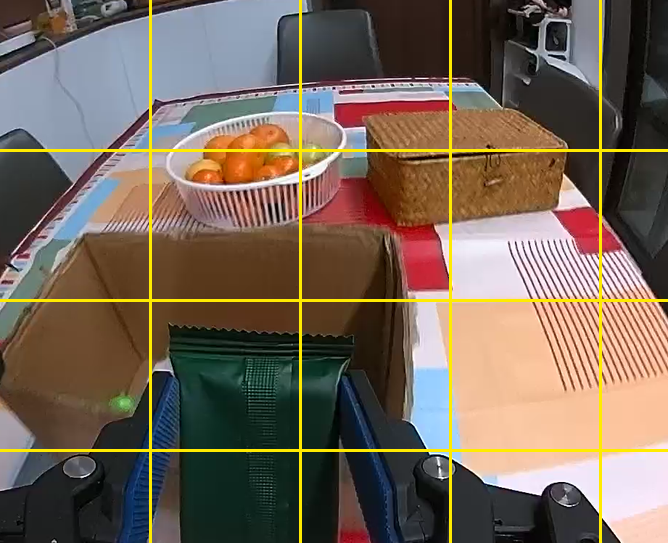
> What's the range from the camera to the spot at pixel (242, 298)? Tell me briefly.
Close to 12.9 in.
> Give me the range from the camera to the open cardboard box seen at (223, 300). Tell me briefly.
Around 12.9 in.
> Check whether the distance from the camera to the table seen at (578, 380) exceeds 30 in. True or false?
False.
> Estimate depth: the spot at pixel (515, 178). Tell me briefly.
Roughly 21.0 in from the viewpoint.
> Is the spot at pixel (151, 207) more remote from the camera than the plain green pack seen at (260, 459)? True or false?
True.
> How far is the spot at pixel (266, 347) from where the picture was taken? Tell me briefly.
It's roughly 4.6 in from the lens.
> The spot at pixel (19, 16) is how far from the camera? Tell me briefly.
About 57.0 in from the camera.
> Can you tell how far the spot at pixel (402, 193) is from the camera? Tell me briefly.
It's 20.7 in away.
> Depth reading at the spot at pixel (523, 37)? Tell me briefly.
About 72.1 in.
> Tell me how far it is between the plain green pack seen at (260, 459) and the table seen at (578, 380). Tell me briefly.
13.9 in or so.
